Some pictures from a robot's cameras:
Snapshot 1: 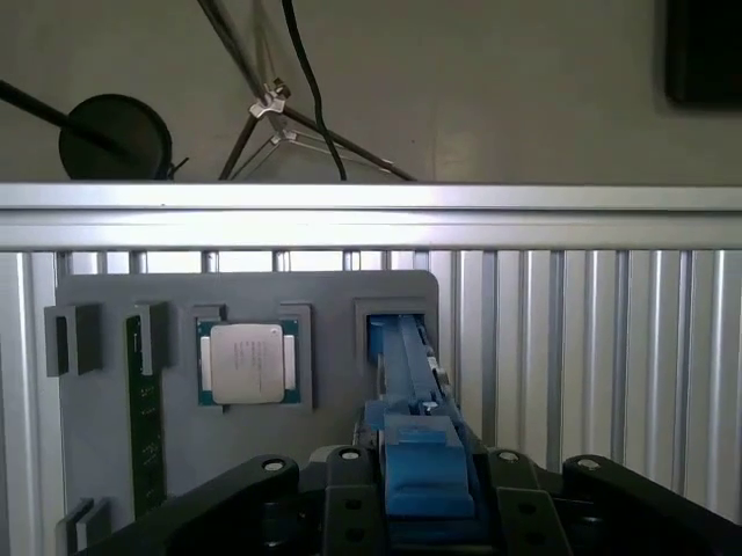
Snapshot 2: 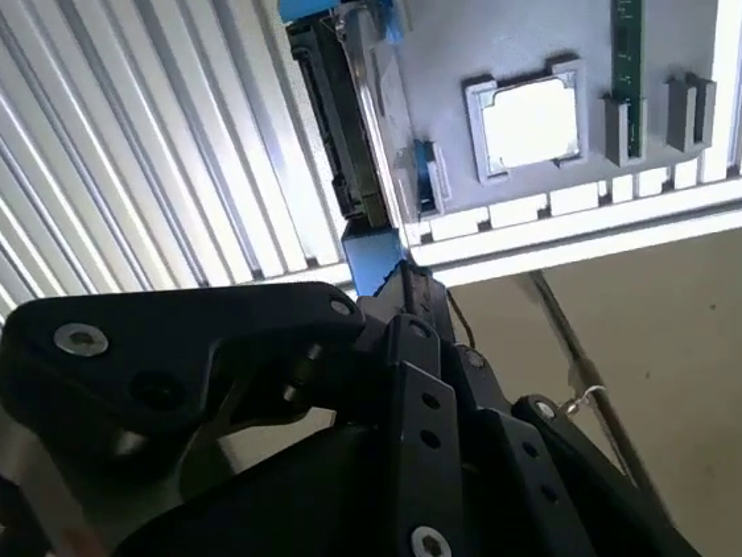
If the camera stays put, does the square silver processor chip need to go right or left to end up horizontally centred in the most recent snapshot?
left
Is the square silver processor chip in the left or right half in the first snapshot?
left
